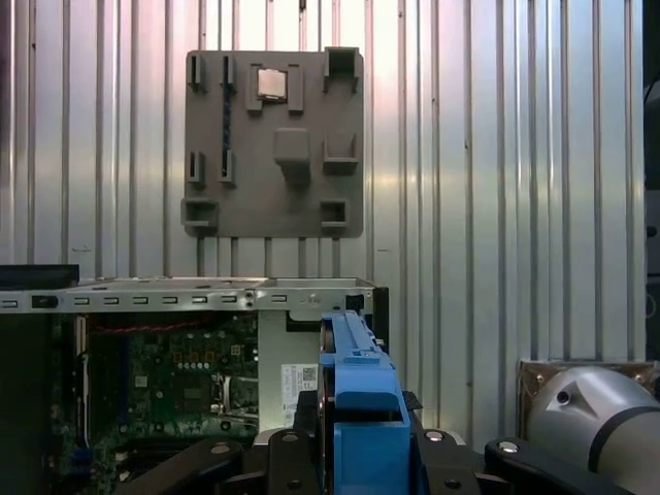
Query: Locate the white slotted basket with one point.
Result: I'd need a view that shows the white slotted basket, and this one doesn't.
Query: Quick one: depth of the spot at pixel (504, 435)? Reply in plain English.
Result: Seen from the camera, the spot at pixel (504, 435) lies at a depth of 48.4 cm.
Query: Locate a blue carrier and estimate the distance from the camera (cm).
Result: (358, 396), 12.1 cm
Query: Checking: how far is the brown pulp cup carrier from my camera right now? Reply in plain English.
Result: I can't spot any brown pulp cup carrier.
